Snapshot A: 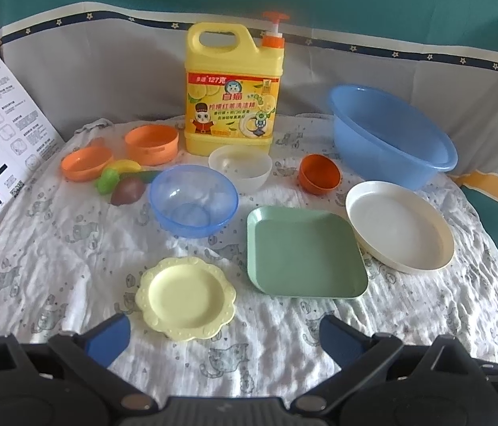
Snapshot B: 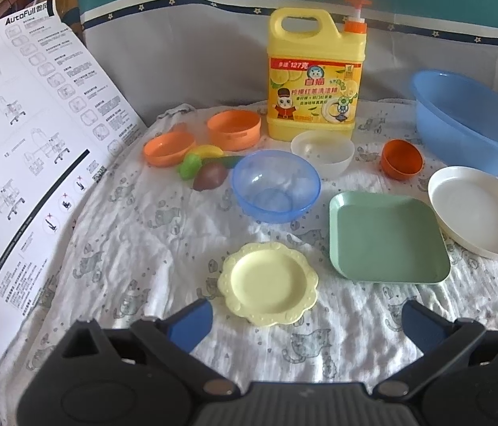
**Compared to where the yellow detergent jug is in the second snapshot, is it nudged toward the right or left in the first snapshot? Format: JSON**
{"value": "left"}

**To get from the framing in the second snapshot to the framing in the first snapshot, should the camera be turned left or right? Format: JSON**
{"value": "right"}

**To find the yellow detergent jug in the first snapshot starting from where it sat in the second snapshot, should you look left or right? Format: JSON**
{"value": "left"}

